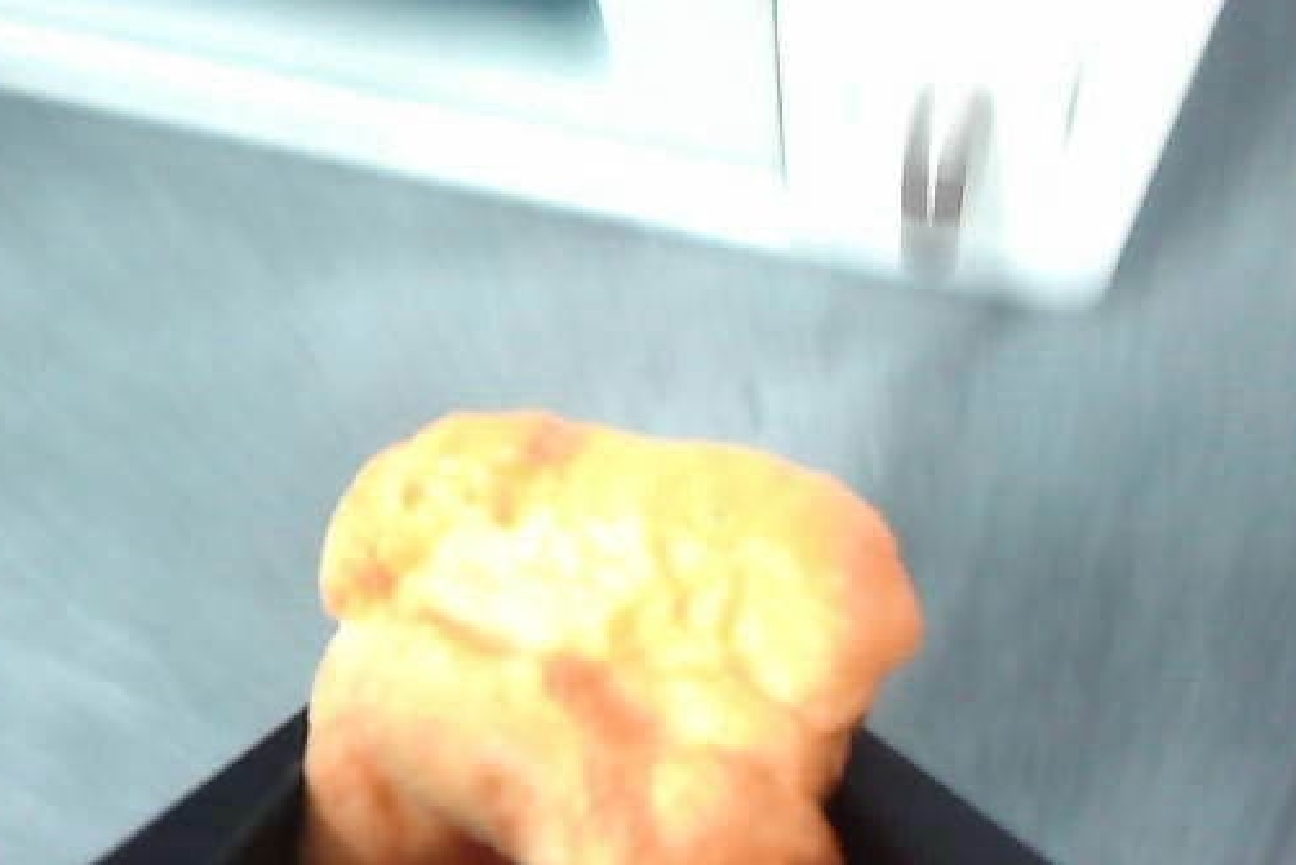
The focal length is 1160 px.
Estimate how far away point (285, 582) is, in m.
0.288
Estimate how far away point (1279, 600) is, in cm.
23.7
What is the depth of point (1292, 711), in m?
0.229
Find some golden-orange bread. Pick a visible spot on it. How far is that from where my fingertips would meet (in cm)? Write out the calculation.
Where the fingertips would meet: pixel (572, 730), depth ≈ 12.3 cm
Golden-orange bread: pixel (613, 646), depth ≈ 9.2 cm
Forward = object depth - fingertip depth = 9.2 - 12.3 = -3.1 cm
Right of the fingertips ≈ 0.3 cm
Down from the fingertips ≈ -1.4 cm
Total distance = √(forward² + right² + down²) = √((-3.1)² + 0.3² + (-1.4)²) = 3.4 cm
